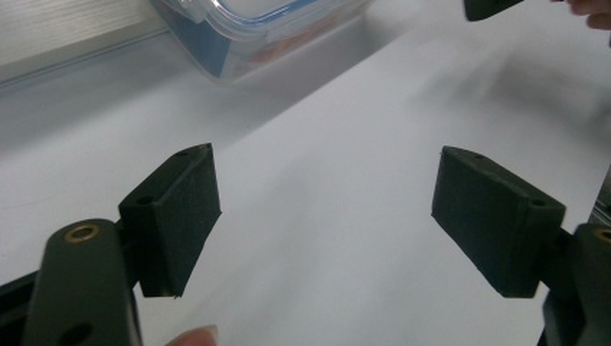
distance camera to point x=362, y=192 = 19.6cm
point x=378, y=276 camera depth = 17.0cm
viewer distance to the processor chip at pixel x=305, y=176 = No processor chip in this image
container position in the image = x=252, y=28
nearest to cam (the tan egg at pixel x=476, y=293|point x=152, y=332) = Can't see any tan egg
